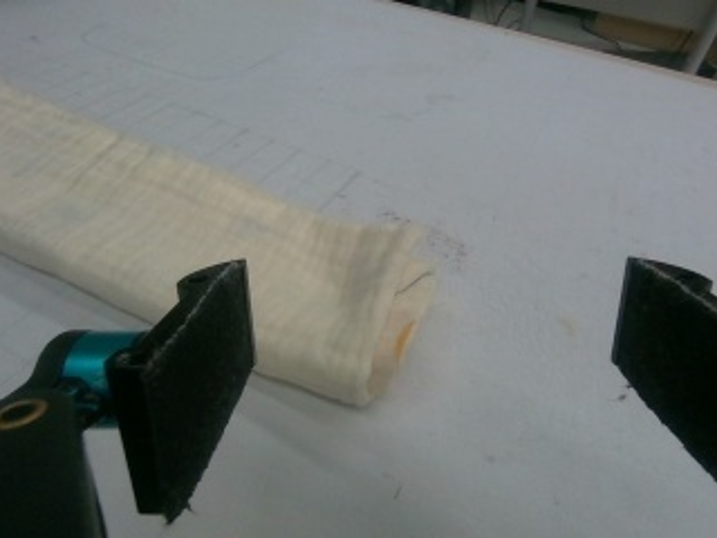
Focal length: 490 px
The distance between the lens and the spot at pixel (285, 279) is 19 centimeters.
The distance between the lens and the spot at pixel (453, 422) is 16 centimeters.
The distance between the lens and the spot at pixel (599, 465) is 15 centimeters.
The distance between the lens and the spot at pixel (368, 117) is 31 centimeters.
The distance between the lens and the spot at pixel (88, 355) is 7 centimeters.
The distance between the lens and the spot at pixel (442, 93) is 34 centimeters.
